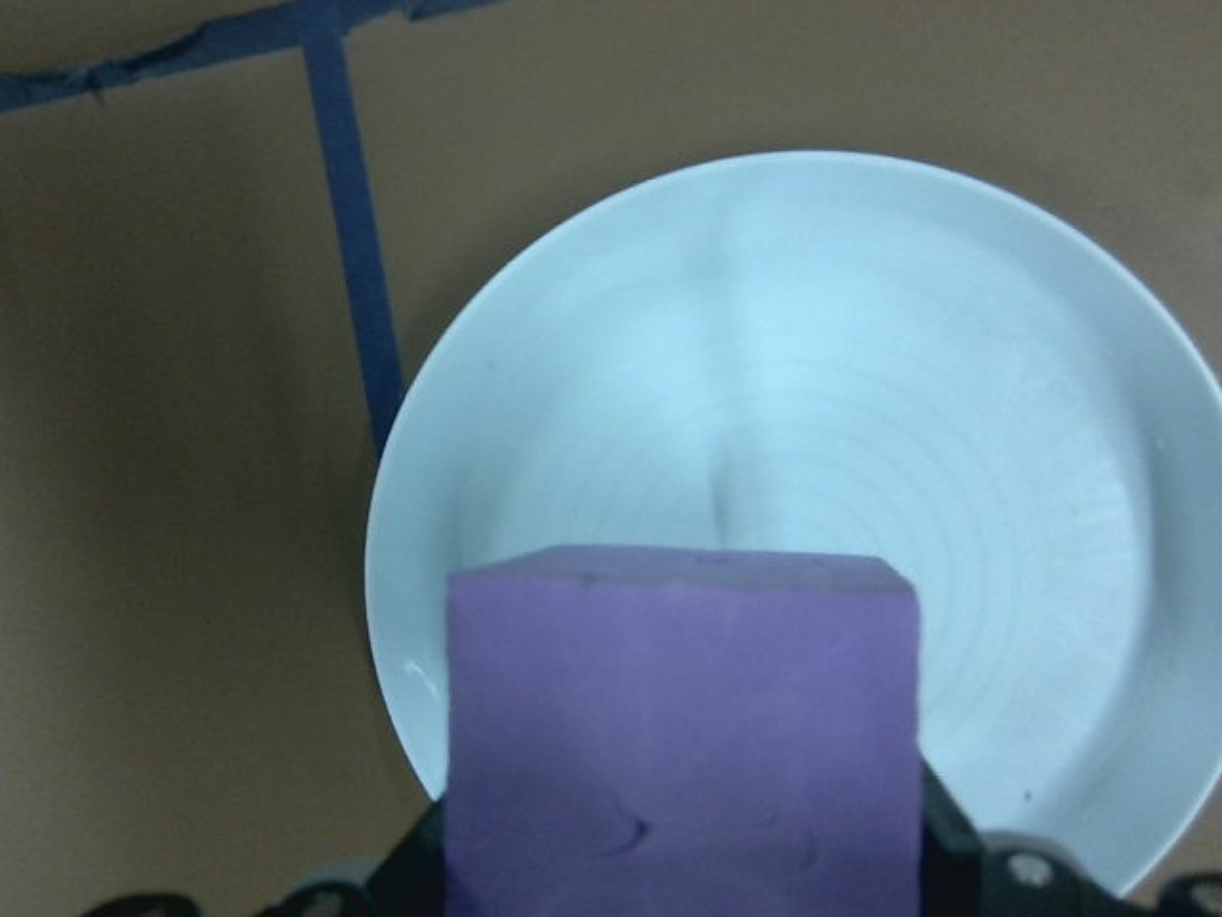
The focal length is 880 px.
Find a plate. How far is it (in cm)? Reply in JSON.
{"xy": [774, 352], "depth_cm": 20.3}
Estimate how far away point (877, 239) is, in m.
0.193
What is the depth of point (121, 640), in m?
0.237
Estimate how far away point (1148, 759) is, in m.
0.201
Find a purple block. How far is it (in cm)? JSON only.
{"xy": [684, 725], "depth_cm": 11.4}
